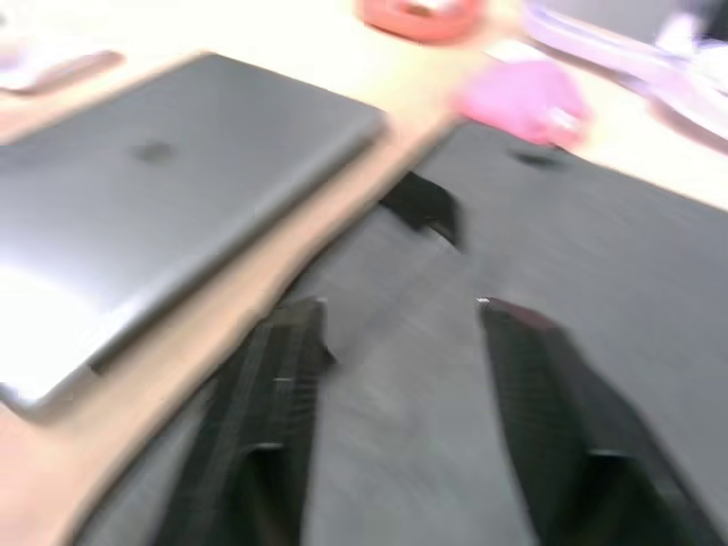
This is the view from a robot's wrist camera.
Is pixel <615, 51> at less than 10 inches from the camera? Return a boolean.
False
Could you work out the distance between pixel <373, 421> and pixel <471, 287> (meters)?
Best guess: 0.090 meters.
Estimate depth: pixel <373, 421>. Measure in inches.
Close to 7.7 inches.
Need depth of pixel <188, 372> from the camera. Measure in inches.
It's about 8.4 inches away.
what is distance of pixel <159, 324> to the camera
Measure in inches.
Estimated at 9.0 inches.
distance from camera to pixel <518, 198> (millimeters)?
286 millimeters.
